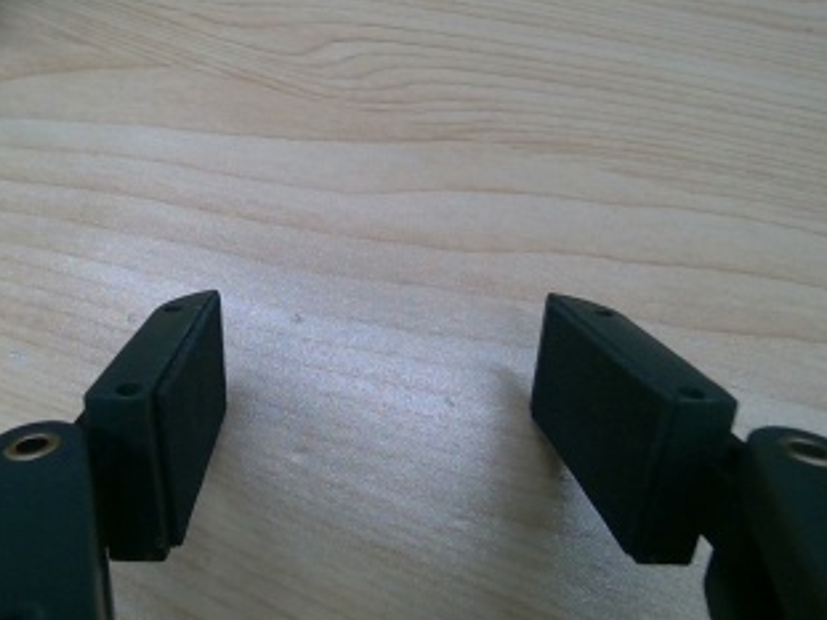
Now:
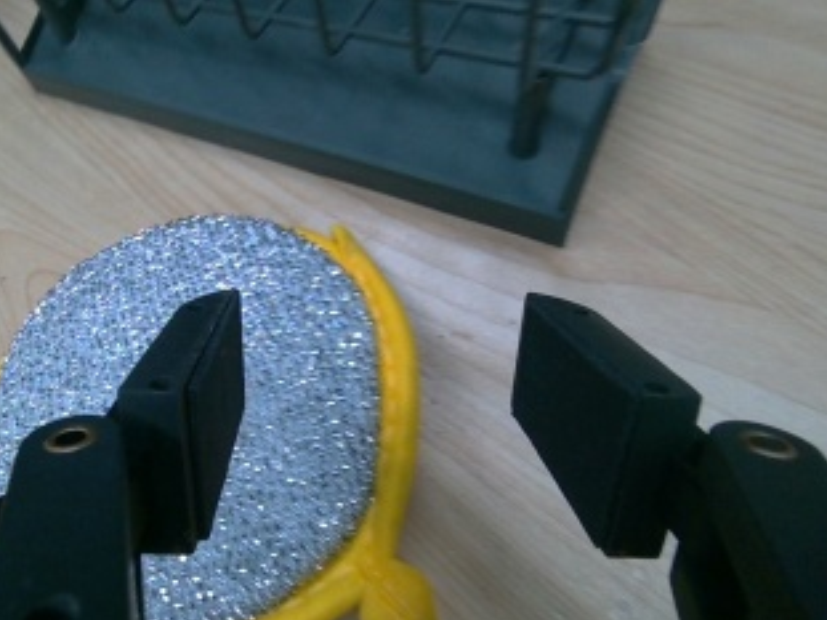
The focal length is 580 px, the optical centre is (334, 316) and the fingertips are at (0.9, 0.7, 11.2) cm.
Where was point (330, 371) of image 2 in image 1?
out of view
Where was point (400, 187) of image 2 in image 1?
out of view
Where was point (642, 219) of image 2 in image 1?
[52, 20]
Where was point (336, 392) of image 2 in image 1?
out of view
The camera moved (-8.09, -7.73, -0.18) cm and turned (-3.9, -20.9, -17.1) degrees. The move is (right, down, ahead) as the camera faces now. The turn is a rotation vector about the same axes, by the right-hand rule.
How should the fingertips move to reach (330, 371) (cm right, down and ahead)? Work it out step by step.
Same point in image 1: out of view, so can't triangulate
Depth by eye ≈ 14.5 cm
Right of the camera = (x - centre x) · depth / focal length = (330 - 334) · 14.5 / 580 = -0.1 cm
Down from the camera = (y - centre y) · depth / focal length = (371 - 316) · 14.5 / 580 = 1.4 cm
Offset = (right, down, depth) - fingertips = (-0.1, 1.4, 14.5) - (0.9, 0.7, 11.2) = (-1.0, 0.7, 3.3) cm
Between the fingers? no
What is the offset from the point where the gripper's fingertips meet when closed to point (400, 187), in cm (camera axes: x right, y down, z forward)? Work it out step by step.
Same point in image 1: out of view, so can't triangulate
Depth by eye ≈ 18.4 cm
Right of the camera = (x - centre x) · depth / focal length = (400 - 334) · 18.4 / 580 = 2.1 cm
Down from the camera = (y - centre y) · depth / focal length = (187 - 316) · 18.4 / 580 = -4.1 cm
Offset = (right, down, depth) - fingertips = (2.1, -4.1, 18.4) - (0.9, 0.7, 11.2) = (1.2, -4.8, 7.2) cm
Between the fingers? no
